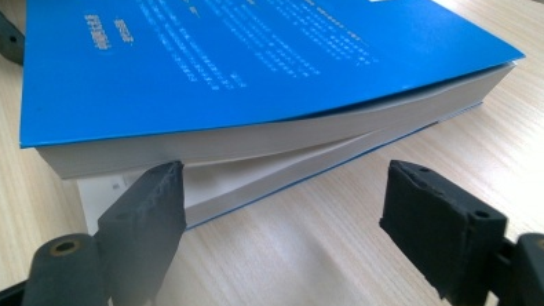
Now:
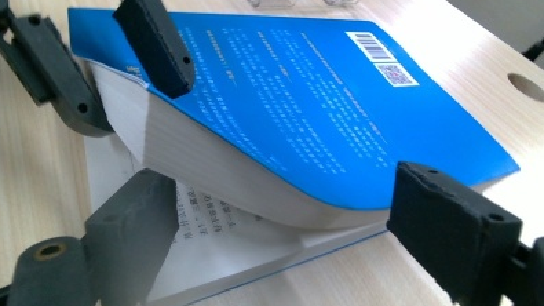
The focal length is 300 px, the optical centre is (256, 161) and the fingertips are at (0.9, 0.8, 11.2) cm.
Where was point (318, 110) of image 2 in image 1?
[290, 27]
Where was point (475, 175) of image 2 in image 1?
[471, 67]
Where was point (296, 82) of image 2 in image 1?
[264, 7]
